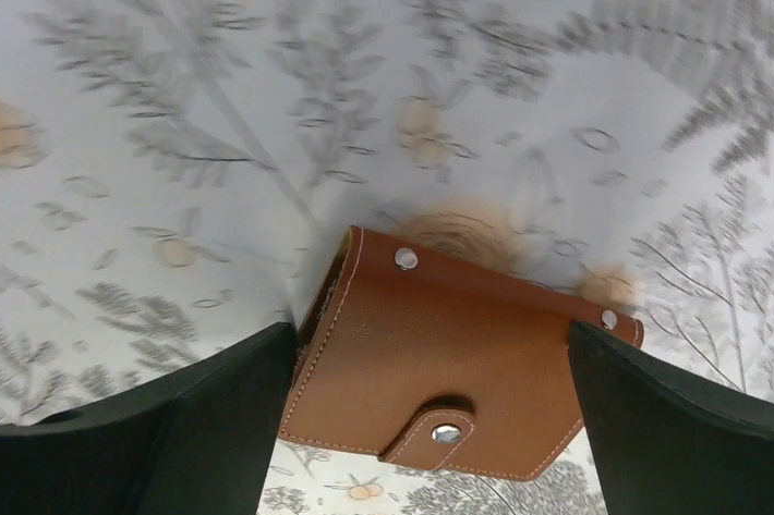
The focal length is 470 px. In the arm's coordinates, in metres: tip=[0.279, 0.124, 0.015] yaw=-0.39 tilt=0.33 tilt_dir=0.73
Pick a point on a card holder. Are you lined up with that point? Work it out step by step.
Card holder: pixel (433, 389)
Spot straight below the gripper: (433, 325)
Error right in the image ~ -0.001 m
Error up in the image ~ -0.017 m
Image right, in the arm's axes = (cos(yaw), sin(yaw)) = (cos(-0.39), sin(-0.39)) = (0.925, -0.380)
Image up, in the arm's axes = (-sin(yaw), cos(yaw)) = (0.380, 0.925)
Move = error right * image right + error up * image up = -0.001 * (0.925, -0.380) + (-0.017) * (0.380, 0.925) = (-0.007, -0.015) m
New position = tip + move = (0.279, 0.124) + (-0.007, -0.015) = (0.272, 0.109) m
Length of the move = sqrt((-0.007)**2 + (-0.015)**2) = 0.017 m
Lined up (within 0.02 m)? 0.017 < 0.02, so yes
